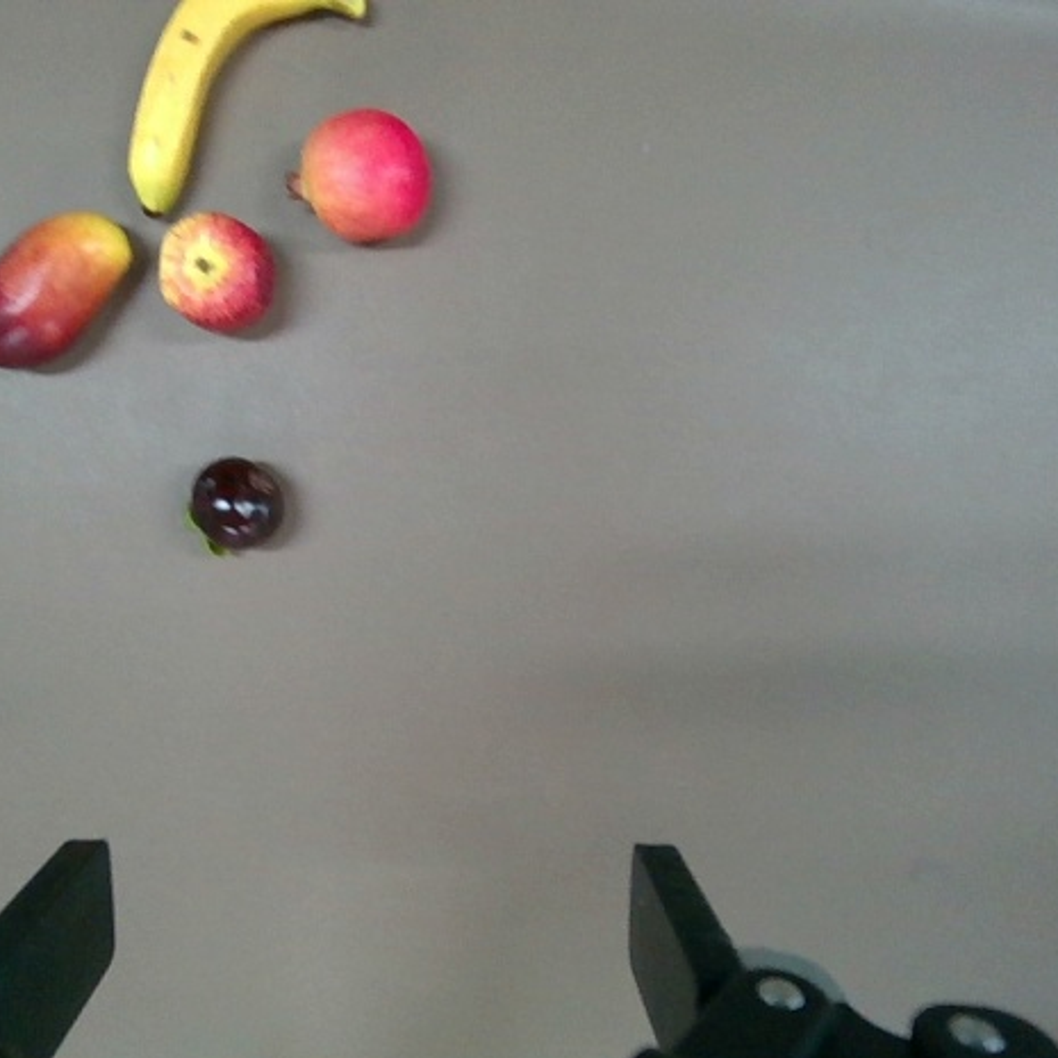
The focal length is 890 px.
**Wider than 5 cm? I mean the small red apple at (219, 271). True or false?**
True.

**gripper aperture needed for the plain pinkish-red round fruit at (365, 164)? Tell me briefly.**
7.9 cm

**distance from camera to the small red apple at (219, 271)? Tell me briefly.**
Roughly 52.4 cm from the viewpoint.

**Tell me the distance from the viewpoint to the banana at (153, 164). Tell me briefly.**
The depth is 55.0 cm.

